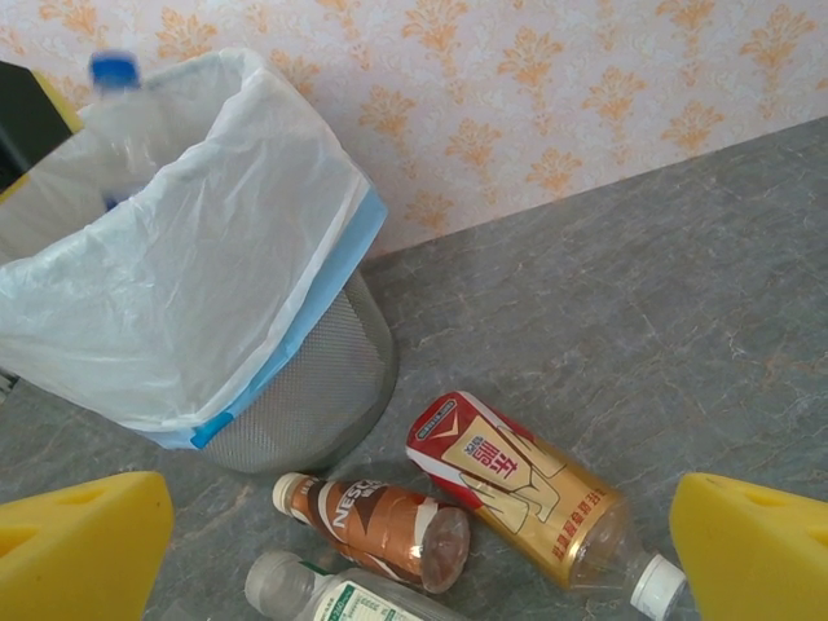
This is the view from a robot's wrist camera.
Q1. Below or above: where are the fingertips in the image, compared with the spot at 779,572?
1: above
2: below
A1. 1

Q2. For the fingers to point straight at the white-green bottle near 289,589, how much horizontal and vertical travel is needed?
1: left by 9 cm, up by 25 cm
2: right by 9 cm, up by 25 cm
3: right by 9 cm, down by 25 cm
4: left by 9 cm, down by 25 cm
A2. 4

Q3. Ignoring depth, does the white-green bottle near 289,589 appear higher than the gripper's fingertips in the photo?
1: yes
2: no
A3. 2

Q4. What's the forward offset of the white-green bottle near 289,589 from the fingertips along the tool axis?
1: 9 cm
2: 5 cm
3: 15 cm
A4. 3

